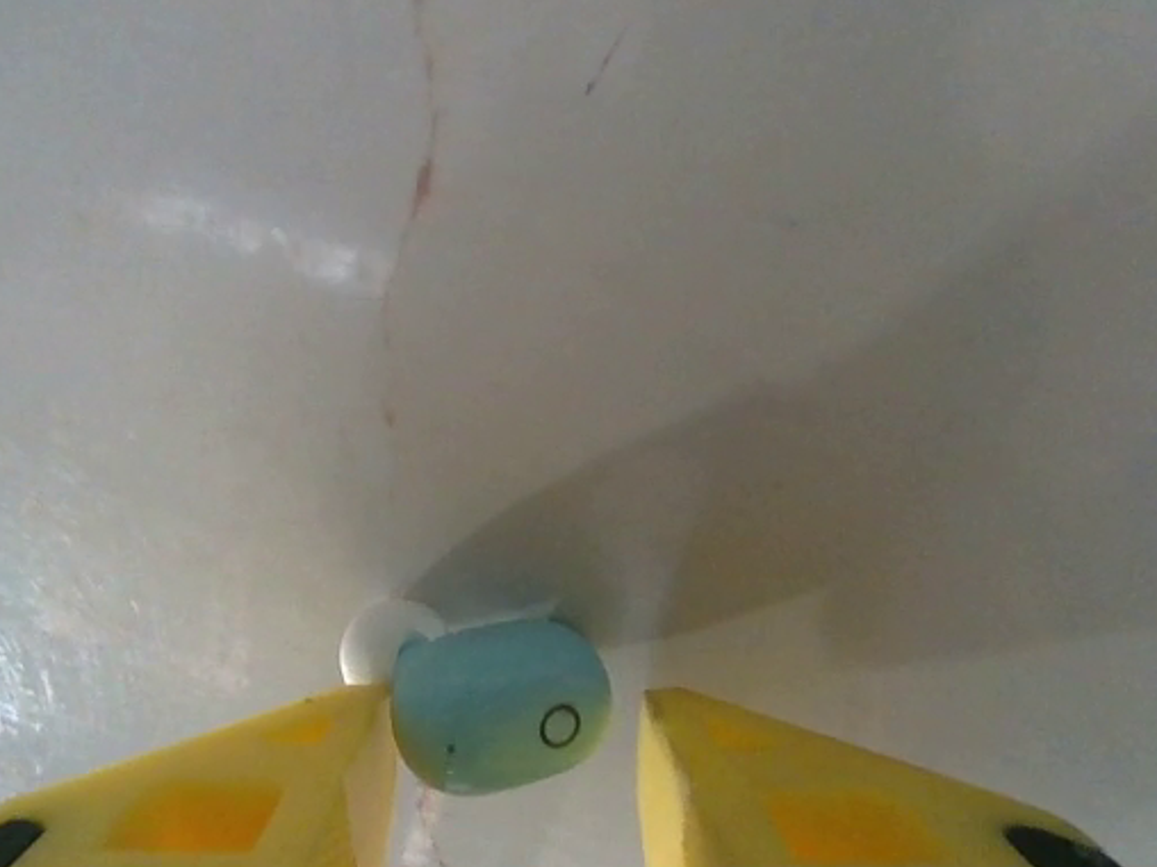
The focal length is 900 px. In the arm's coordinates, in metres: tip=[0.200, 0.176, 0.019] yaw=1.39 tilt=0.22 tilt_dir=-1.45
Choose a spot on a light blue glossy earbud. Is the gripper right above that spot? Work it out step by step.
Light blue glossy earbud: pixel (499, 706)
Spot straight below the gripper: (516, 730)
Error right in the picture ~ -0.001 m
Error up in the picture ~ 0.009 m
Picture right, in the arm's axes = (cos(yaw), sin(yaw)) = (cos(1.39), sin(1.39)) = (0.180, 0.984)
Picture up, in the arm's axes = (-sin(yaw), cos(yaw)) = (-0.984, 0.180)
Move = error right * picture right + error up * picture up = -0.001 * (0.180, 0.984) + 0.009 * (-0.984, 0.180) = (-0.009, 0.001) m
Goal = tip + move = (0.200, 0.176) + (-0.009, 0.001) = (0.191, 0.177) m
Length of the move = sqrt((-0.009)**2 + 0.001**2) = 0.009 m
Lined up (within 0.02 m)? 0.009 < 0.02, so yes
